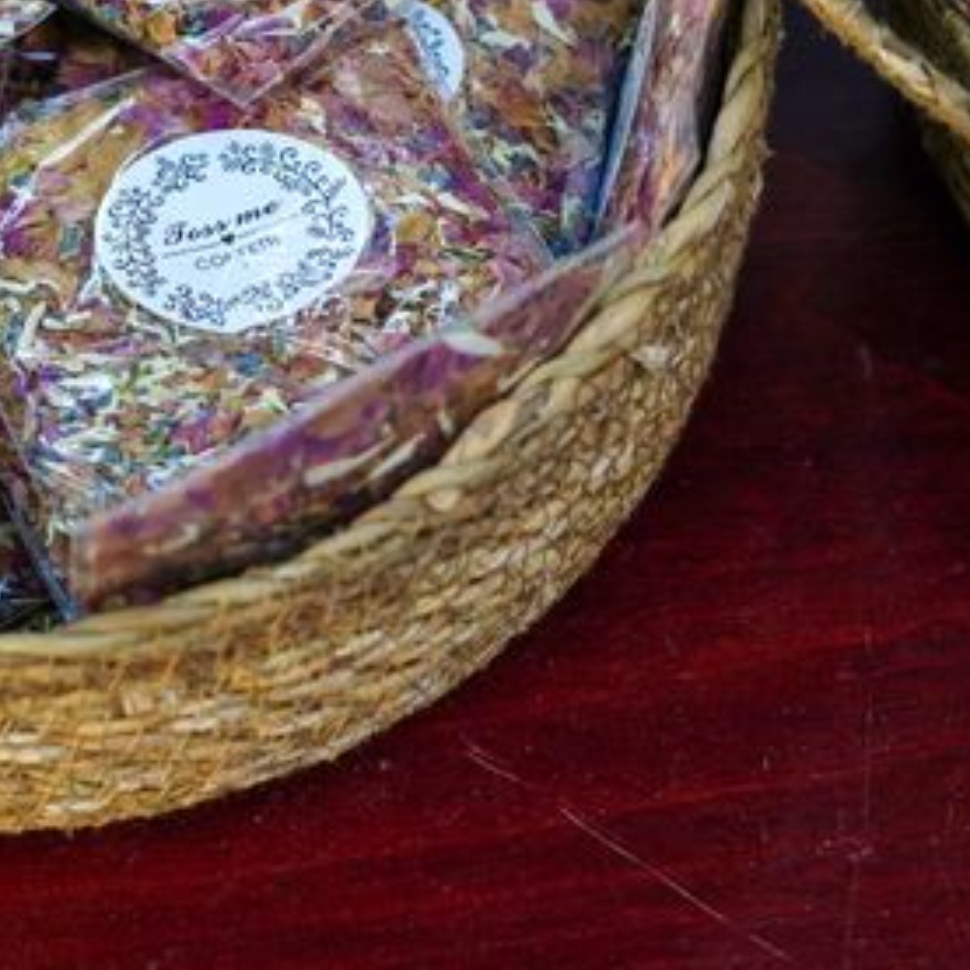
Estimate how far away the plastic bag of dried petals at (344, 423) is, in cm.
54.3
